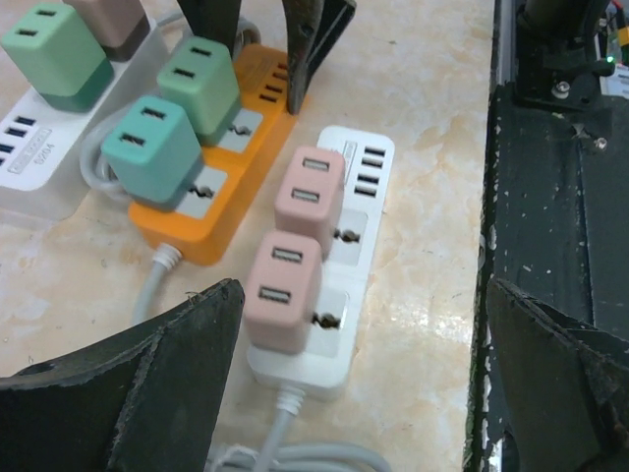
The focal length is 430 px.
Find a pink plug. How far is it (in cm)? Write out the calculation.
Pixel: (284, 275)
Opposite edges: (268, 348), (294, 234)
Span in the image = √((294 − 268)² + (348 − 234)²) = 117 px
True span ≈ 5.3 cm
Distance = focal length × true span / span in the image = 430 × 5.3 / 117 = 19.5 cm
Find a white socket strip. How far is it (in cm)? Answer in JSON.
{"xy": [314, 371], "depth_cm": 20.0}
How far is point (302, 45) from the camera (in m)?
0.237
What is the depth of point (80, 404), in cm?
6.6
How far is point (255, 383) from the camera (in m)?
0.223
